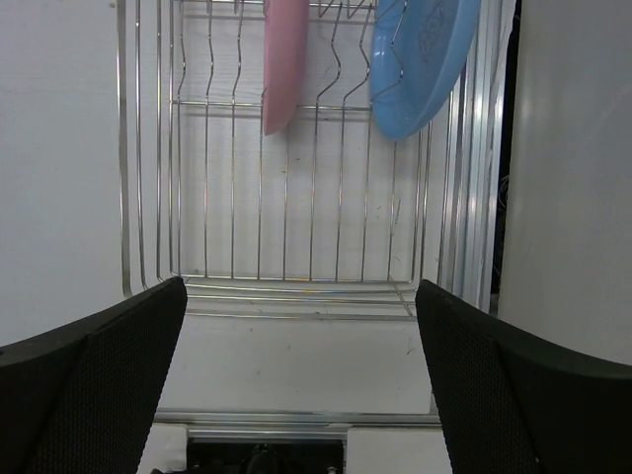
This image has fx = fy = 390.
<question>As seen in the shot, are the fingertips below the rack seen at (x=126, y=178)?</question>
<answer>yes</answer>
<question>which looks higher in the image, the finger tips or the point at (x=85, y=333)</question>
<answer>the finger tips</answer>
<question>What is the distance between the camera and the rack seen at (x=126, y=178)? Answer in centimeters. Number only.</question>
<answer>45.4</answer>
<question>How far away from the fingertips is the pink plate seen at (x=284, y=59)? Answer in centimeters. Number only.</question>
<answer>18.7</answer>
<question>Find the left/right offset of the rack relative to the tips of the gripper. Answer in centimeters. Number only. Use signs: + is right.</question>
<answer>-21.9</answer>
